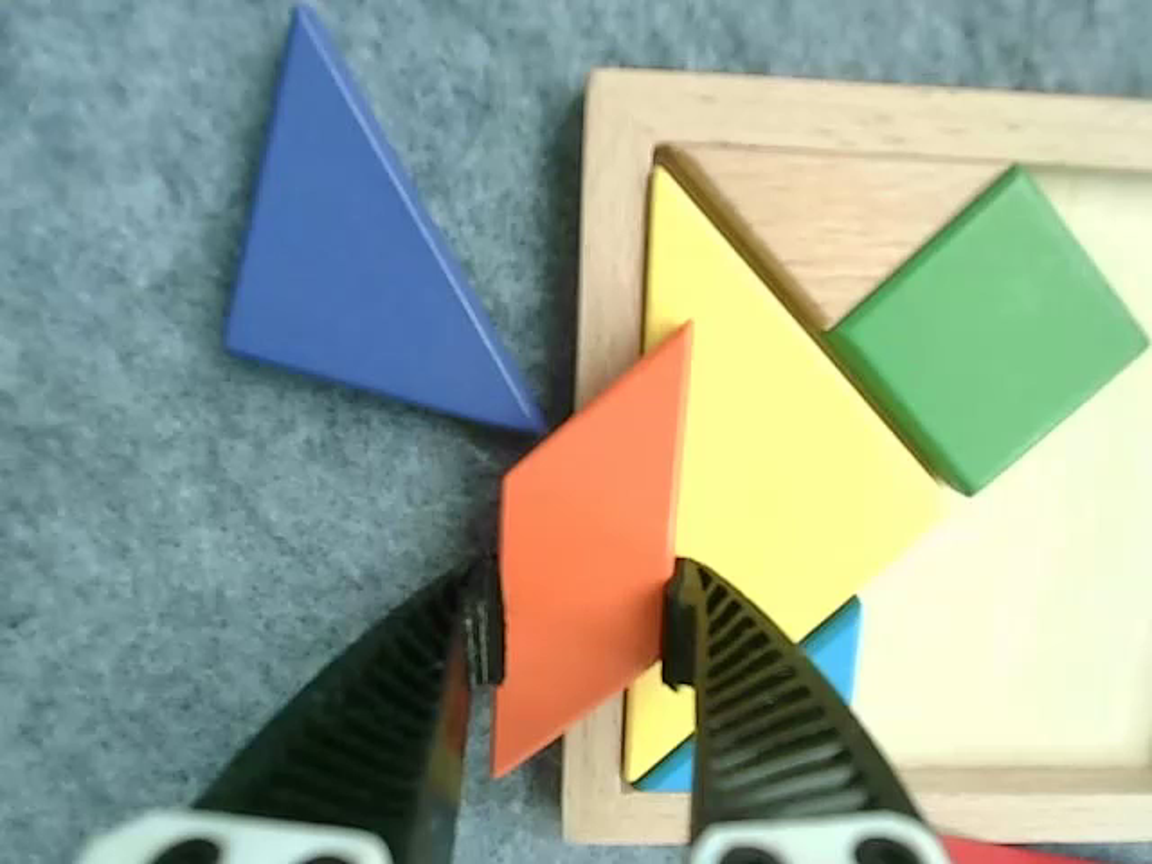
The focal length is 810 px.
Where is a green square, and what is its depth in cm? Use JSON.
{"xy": [989, 324], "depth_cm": 11.8}
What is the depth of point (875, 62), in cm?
11.9
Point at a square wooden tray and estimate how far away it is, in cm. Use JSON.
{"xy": [612, 236], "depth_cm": 11.3}
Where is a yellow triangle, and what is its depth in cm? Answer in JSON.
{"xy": [774, 468], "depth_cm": 12.1}
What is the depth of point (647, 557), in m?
0.111
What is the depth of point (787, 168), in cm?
11.3
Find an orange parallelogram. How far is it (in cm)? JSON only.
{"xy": [594, 488], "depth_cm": 11.0}
